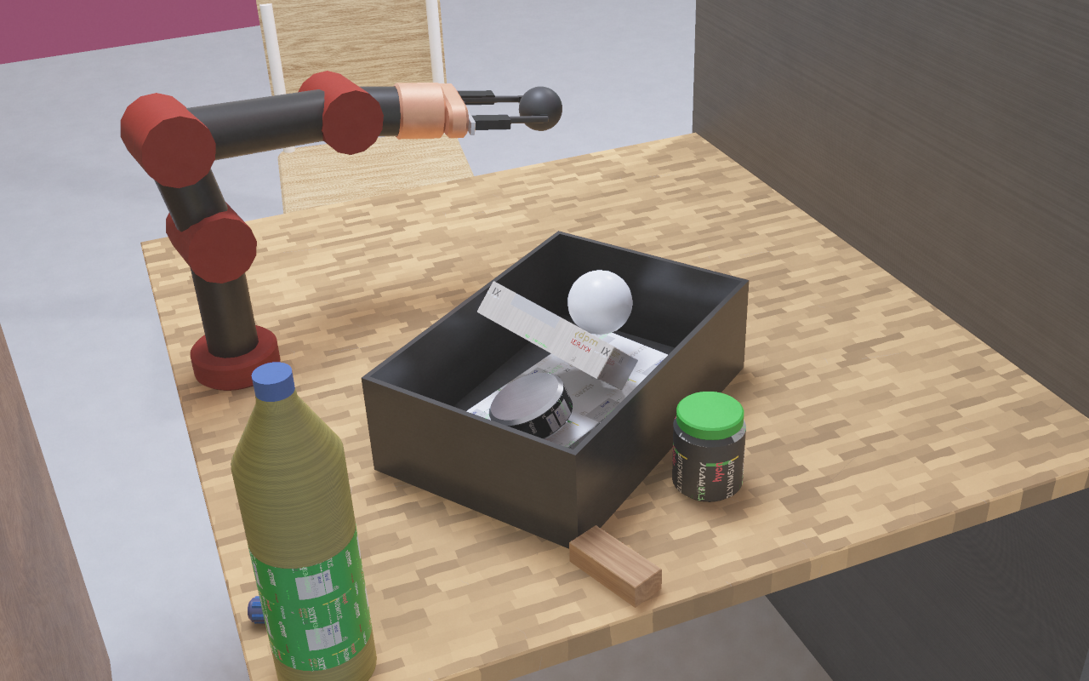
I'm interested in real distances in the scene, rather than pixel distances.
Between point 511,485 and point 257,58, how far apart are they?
13.652 feet

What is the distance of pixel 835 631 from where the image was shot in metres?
2.00

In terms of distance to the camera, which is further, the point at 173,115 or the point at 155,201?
the point at 155,201

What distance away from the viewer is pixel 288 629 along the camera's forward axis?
98.5 centimetres

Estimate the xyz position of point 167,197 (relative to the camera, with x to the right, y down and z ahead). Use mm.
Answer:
(-416, -158, 1324)

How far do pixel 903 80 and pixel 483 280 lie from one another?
60.4cm

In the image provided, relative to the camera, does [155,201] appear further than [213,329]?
Yes

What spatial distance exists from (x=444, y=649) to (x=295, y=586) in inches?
7.11

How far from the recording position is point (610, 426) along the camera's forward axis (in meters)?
1.16

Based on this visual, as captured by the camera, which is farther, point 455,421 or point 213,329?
point 213,329

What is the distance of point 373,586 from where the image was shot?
1.15m

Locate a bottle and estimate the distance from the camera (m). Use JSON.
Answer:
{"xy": [302, 536], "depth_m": 0.931}

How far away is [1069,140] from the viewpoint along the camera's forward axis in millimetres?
1262

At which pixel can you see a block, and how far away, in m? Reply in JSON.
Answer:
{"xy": [615, 566], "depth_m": 1.121}

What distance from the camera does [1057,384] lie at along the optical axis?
4.475ft

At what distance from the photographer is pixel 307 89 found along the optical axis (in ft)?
4.80

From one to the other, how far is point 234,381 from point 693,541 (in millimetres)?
593

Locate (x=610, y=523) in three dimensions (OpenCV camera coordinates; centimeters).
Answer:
(6.7, 18.4, 121.3)

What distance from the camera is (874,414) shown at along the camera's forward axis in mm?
1353
